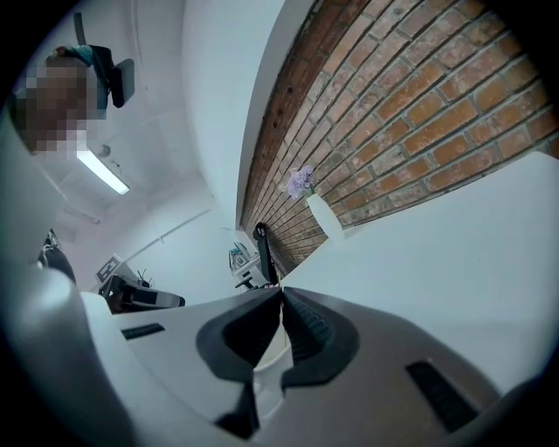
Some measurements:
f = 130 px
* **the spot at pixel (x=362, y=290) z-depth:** 21.6cm
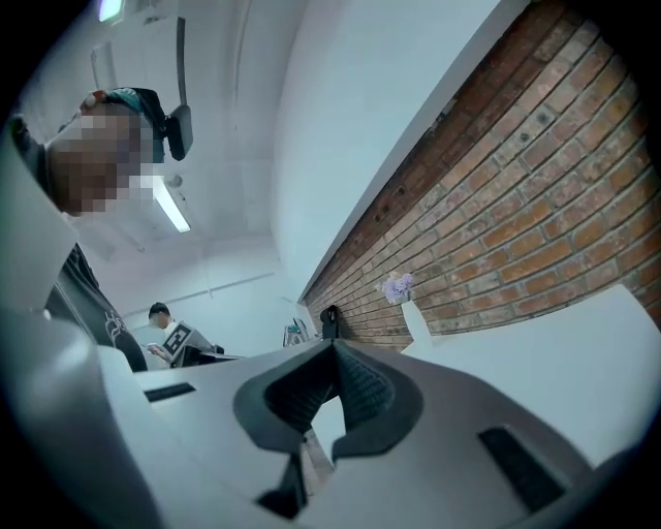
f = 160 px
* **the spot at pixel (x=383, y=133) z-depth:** 42.9cm
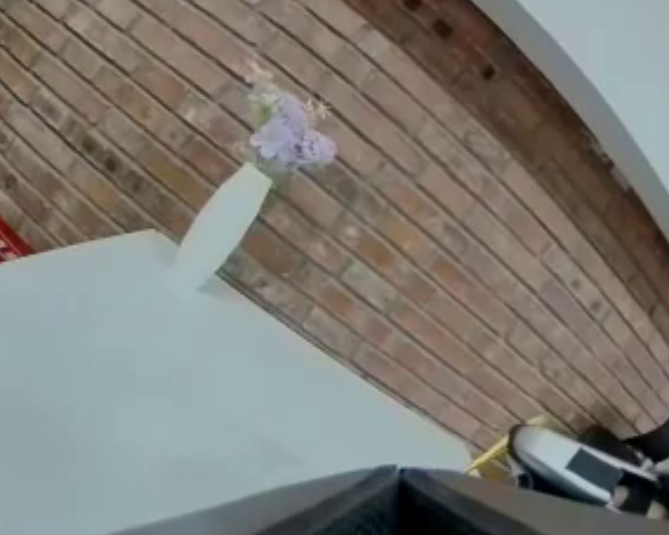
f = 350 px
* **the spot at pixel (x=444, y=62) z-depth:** 58.9cm
